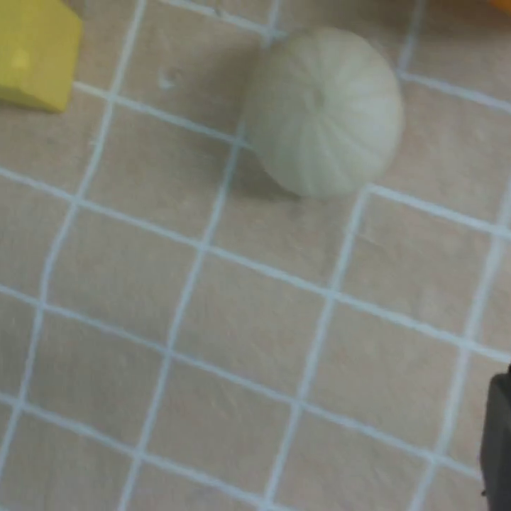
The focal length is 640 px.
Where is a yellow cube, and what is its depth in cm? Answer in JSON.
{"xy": [8, 54], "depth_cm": 20.1}
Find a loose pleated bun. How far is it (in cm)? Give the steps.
Location: (323, 111)
Edge pixels: (272, 44), (373, 180)
Apparent span = √((373 − 272)² + (180 − 44)²) = 169 px
Actual span ≈ 5.1 cm
Distance from the camera = focal length × actual span ÷ apparent span = 640 × 5.1 ÷ 169 = 19.3 cm
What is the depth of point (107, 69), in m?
0.227
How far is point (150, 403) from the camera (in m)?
0.224
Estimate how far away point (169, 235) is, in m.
0.223
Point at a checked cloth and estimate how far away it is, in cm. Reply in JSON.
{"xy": [125, 283], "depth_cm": 22.5}
